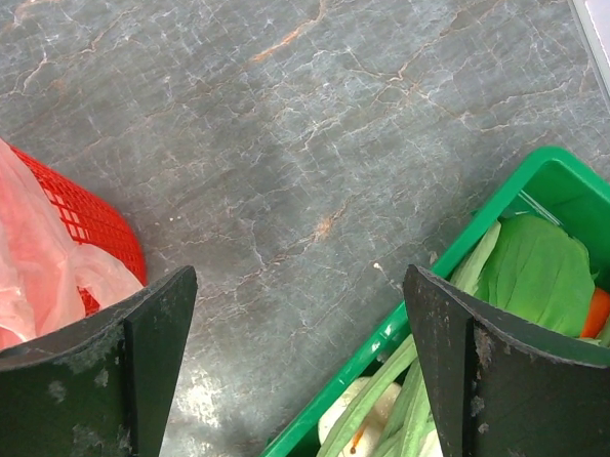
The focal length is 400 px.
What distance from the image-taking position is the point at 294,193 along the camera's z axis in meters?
0.351

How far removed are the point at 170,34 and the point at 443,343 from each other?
0.377 metres

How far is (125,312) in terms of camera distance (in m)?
0.101

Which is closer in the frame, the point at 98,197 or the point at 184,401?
the point at 184,401

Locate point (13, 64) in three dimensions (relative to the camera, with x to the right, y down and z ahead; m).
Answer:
(-0.278, -0.157, 0.377)

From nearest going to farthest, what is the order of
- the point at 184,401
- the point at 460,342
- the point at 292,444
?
the point at 460,342
the point at 292,444
the point at 184,401

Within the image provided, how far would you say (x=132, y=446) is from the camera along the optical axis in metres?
0.095

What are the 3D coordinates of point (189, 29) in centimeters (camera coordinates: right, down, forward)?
(-10.9, -18.7, 37.3)

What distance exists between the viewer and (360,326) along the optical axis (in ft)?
1.102

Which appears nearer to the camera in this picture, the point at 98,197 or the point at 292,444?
the point at 292,444

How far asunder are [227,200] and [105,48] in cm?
19.0

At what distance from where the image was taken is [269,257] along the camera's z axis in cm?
34.6

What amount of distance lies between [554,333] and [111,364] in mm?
96

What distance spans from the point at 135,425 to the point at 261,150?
285 millimetres

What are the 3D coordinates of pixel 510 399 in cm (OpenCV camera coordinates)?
(3.9, 3.3, 7.6)

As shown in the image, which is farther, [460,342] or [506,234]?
[506,234]

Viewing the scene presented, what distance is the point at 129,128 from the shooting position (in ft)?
1.196

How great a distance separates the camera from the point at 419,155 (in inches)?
13.77

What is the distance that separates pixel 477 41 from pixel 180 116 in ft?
0.909

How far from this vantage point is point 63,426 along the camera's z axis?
6.8cm

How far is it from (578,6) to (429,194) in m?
0.226

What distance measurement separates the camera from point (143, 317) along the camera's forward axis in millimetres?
102

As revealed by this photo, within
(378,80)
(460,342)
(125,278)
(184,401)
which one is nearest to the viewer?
(460,342)
